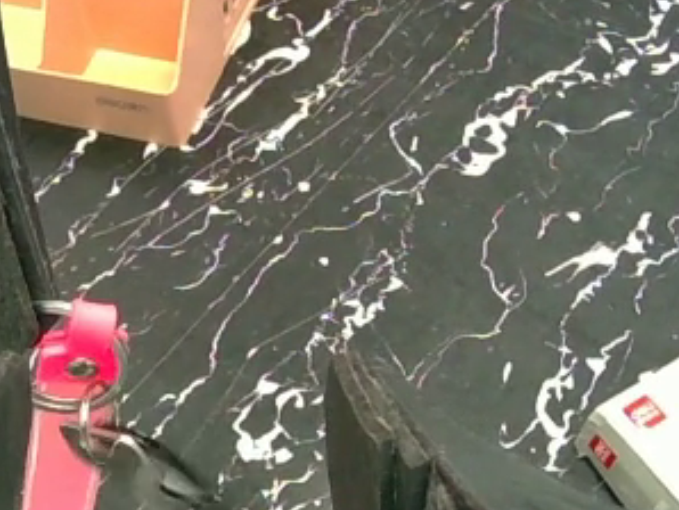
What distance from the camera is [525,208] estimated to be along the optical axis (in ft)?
1.526

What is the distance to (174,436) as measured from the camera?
0.397m

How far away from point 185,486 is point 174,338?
0.076 meters

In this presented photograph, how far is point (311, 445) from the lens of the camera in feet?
1.294

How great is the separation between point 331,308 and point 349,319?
0.035 ft

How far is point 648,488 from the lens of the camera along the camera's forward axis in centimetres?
35.8

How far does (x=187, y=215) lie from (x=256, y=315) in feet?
0.238

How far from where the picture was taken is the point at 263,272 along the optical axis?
0.446 metres

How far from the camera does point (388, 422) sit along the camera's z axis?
0.351 ft

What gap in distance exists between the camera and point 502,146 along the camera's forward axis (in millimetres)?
489

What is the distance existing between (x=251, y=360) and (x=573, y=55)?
0.259 meters

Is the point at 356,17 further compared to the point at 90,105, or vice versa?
the point at 356,17

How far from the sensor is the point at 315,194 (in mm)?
472

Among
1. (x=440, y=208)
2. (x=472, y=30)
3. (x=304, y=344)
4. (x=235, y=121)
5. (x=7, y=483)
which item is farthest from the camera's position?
(x=472, y=30)

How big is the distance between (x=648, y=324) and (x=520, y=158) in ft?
0.361

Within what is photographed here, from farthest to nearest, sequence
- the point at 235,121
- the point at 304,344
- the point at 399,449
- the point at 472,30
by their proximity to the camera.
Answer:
the point at 472,30
the point at 235,121
the point at 304,344
the point at 399,449

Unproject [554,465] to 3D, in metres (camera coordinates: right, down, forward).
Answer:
(0.089, 0.089, 0.388)

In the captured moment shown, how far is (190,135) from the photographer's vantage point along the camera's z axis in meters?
0.496

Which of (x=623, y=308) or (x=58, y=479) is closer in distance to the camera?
(x=58, y=479)

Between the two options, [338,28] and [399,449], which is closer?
[399,449]

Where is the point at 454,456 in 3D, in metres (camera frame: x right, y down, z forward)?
(0.012, 0.021, 0.096)

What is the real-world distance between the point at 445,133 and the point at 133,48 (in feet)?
0.621

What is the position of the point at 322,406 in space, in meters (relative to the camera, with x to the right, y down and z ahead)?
(-0.008, 0.068, 0.404)
